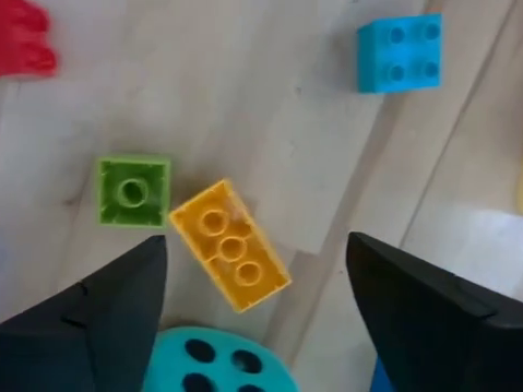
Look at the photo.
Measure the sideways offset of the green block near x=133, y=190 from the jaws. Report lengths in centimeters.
5.4 left
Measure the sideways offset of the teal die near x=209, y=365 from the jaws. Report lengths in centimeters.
2.0 left
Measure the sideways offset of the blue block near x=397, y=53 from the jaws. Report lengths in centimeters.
6.4 right
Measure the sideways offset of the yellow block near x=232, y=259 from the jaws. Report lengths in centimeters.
1.0 left
